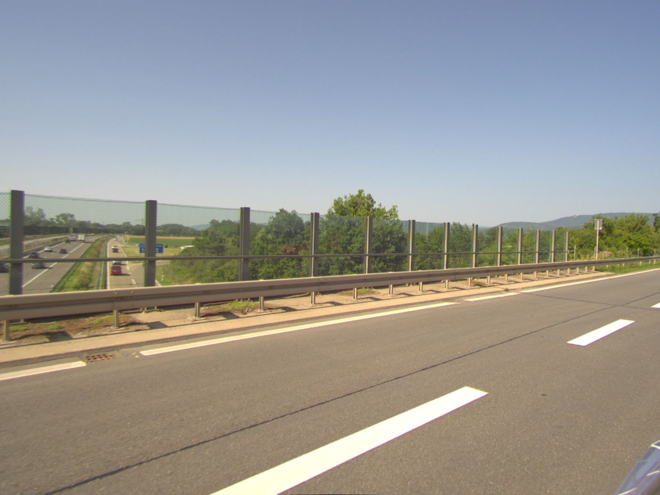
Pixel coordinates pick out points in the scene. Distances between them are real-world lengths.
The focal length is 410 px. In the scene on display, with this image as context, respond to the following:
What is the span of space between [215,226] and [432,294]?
6018mm

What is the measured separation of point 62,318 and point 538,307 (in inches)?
386

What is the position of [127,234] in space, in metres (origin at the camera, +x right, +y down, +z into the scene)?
(-3.72, -0.23, 7.58)

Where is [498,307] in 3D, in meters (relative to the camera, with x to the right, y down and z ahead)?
(3.96, 1.35, 9.56)

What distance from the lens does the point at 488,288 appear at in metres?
13.0

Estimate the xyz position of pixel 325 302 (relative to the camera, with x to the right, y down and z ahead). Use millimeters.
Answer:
(-106, 1206, 9410)

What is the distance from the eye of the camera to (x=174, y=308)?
8103 millimetres

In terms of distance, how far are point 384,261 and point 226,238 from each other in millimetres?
27250

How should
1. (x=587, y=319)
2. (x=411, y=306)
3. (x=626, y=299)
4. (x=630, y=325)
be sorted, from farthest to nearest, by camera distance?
1. (x=626, y=299)
2. (x=411, y=306)
3. (x=587, y=319)
4. (x=630, y=325)

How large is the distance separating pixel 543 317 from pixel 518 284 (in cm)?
650

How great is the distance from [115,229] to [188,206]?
140 cm

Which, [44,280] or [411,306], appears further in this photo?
[411,306]

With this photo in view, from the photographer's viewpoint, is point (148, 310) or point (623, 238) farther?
point (623, 238)

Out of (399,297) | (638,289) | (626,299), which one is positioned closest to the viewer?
(399,297)

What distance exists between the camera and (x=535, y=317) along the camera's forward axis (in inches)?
328

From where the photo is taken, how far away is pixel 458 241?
44.4m

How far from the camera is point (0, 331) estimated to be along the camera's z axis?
19.3ft

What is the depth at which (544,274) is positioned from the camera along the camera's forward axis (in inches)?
710

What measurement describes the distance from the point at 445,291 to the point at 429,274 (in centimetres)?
91

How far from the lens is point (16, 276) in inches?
254

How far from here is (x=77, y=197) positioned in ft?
23.1

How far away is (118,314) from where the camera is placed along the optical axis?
6.72 m

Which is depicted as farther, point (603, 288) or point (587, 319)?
point (603, 288)
